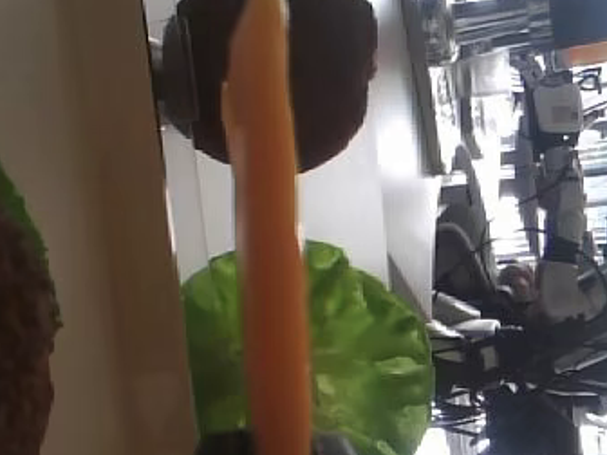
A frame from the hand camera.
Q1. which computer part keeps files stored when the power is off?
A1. the storage drive (SSD or hard disk)

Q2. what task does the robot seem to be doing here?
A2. picking and placing food-like items

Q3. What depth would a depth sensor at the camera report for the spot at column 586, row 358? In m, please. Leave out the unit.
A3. 1.53

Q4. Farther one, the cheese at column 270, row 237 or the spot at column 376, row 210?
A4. spot at column 376, row 210

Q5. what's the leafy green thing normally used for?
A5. eating, e.g. in burgers or salads

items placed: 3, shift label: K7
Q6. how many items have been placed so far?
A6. 3 items

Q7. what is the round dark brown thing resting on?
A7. a white surface

